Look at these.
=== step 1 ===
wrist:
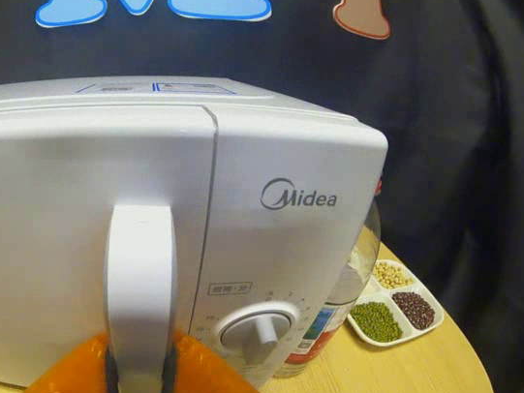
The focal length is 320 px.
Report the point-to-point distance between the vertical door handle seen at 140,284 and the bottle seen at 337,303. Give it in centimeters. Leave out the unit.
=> 16.0
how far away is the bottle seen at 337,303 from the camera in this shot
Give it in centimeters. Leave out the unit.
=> 20.6
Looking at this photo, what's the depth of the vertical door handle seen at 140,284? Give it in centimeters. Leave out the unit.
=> 8.4
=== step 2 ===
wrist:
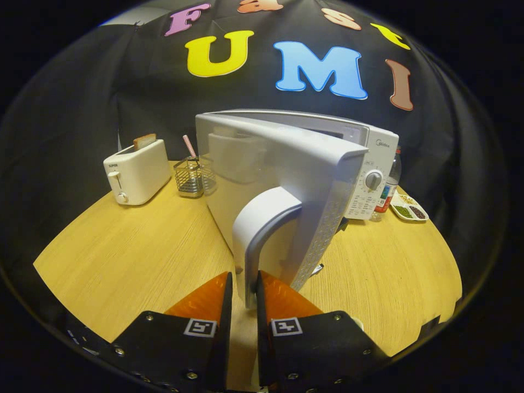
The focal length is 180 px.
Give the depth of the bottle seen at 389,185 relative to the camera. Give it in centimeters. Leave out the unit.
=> 34.9
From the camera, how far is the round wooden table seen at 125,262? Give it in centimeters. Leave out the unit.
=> 25.3
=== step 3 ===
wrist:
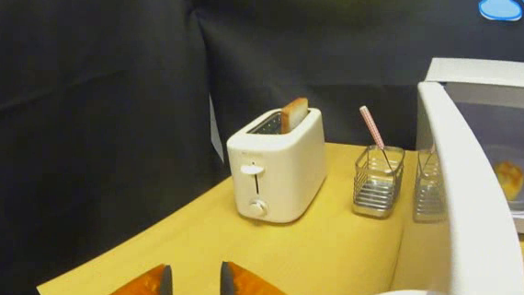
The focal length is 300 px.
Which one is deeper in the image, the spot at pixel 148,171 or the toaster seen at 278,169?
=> spot at pixel 148,171
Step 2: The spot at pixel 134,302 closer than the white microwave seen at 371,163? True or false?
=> true
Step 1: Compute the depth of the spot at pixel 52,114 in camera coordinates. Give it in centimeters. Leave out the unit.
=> 8.3
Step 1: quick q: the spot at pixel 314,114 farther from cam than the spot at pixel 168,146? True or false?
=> true
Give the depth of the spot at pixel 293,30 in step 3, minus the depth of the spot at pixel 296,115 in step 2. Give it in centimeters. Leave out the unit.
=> 48.5
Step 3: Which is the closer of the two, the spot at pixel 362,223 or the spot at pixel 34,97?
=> spot at pixel 362,223
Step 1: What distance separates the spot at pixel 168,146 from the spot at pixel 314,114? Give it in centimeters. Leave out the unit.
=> 6.7
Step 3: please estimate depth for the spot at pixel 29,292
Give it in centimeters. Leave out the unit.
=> 55.3
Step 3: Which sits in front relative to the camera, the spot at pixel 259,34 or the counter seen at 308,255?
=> counter seen at 308,255
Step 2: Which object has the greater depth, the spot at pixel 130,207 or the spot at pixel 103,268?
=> spot at pixel 130,207
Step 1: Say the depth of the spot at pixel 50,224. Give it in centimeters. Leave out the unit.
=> 9.2
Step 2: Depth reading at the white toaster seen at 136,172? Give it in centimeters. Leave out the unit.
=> 38.4
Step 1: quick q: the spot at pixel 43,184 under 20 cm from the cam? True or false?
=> true
